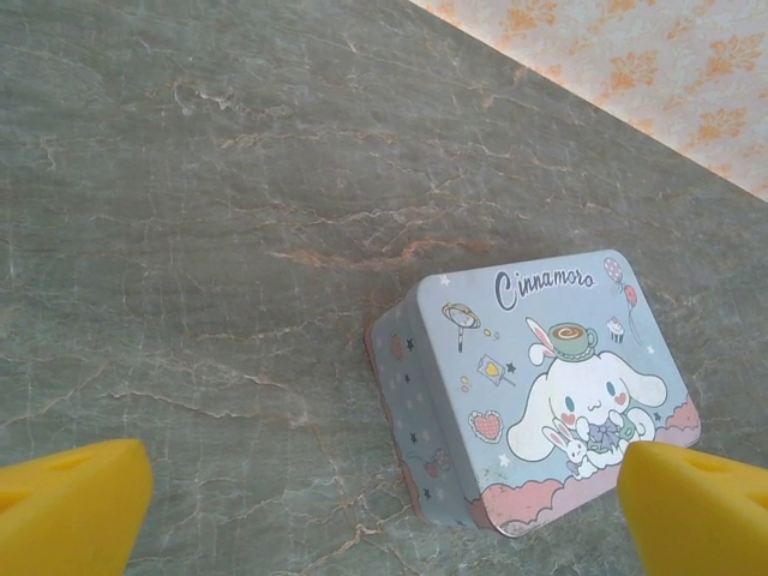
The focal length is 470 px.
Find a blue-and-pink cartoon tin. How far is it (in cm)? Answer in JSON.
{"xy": [523, 372], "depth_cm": 24.4}
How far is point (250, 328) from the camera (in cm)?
27.1
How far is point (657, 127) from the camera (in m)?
0.570
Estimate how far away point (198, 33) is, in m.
0.336
